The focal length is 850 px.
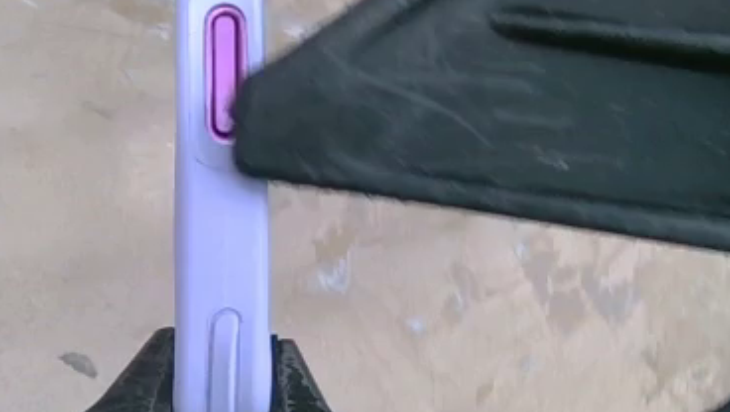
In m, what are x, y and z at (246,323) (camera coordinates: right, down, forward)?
(-0.015, 0.015, 0.106)

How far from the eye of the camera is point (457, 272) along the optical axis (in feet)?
1.29

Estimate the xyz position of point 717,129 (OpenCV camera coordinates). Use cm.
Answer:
(4.3, -0.9, 11.1)

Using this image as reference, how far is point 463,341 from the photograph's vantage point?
0.39m

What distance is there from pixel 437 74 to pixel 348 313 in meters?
0.25

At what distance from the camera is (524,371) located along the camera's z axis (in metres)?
0.41

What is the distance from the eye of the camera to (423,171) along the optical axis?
0.356 ft

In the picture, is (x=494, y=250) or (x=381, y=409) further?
(x=494, y=250)

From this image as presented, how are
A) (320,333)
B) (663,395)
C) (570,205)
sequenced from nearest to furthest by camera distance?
(570,205), (320,333), (663,395)

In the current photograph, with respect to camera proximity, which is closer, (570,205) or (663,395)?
(570,205)

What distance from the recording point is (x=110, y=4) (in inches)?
12.25

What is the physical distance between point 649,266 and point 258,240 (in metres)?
0.41

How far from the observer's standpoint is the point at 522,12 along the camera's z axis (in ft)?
0.36

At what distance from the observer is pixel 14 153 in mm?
282

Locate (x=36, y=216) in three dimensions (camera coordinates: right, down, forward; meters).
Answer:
(-0.113, 0.004, 0.283)

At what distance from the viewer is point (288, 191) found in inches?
13.65

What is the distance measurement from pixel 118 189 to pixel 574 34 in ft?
0.74

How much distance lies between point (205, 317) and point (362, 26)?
0.04 meters

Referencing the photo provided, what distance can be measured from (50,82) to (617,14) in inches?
9.17

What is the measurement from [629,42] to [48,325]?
0.756ft

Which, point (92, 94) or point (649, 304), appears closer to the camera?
point (92, 94)

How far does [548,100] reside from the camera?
110 millimetres

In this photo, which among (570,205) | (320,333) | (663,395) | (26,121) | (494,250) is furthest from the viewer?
(663,395)
